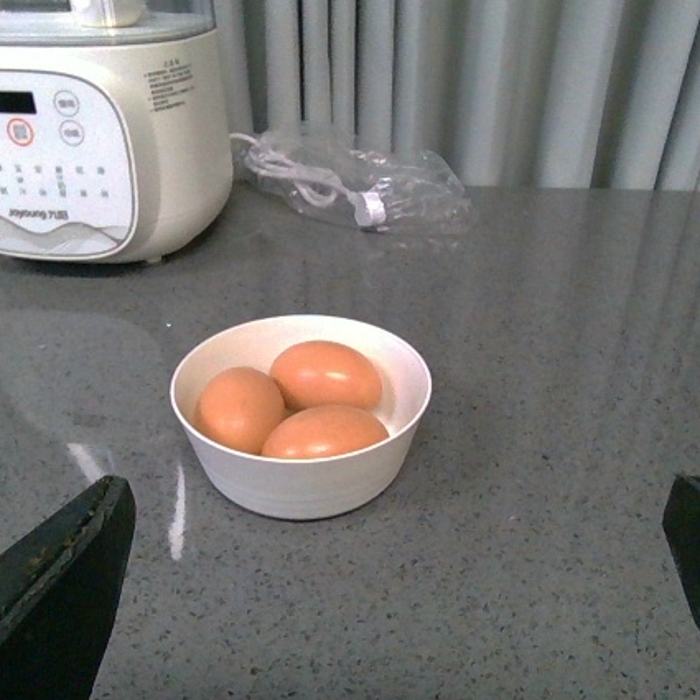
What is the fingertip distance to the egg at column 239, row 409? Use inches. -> 7.9 inches
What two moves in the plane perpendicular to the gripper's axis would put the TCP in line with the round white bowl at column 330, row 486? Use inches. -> left by 0.4 inches, down by 4.5 inches
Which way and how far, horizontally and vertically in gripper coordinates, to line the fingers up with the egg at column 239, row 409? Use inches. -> left by 2.0 inches, down by 4.0 inches
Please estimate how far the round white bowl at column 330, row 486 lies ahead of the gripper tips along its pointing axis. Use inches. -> 5.1 inches
